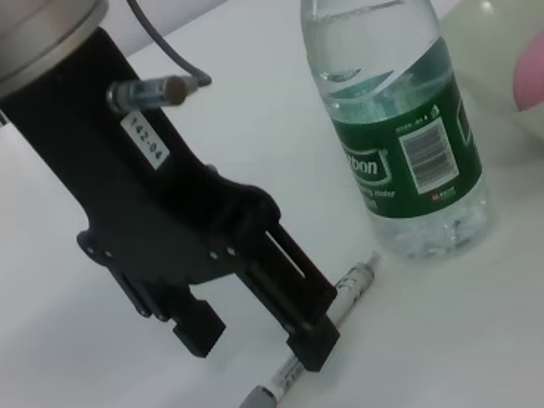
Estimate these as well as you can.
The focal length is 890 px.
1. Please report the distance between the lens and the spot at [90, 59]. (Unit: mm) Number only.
296
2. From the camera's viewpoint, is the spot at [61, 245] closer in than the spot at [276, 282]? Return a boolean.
false
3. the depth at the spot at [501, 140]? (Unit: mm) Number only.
494
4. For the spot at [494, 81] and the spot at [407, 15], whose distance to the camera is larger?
spot at [494, 81]
